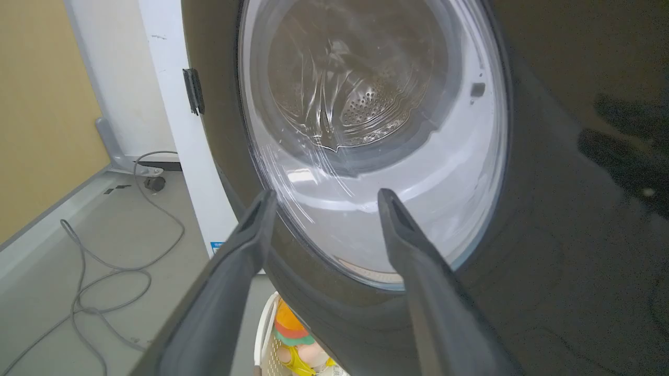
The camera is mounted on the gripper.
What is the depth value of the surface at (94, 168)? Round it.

approximately 89 centimeters

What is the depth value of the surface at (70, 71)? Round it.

approximately 76 centimeters

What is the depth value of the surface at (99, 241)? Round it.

approximately 75 centimeters

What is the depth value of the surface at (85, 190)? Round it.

approximately 88 centimeters

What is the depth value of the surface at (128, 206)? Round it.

approximately 89 centimeters

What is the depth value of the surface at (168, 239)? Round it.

approximately 76 centimeters

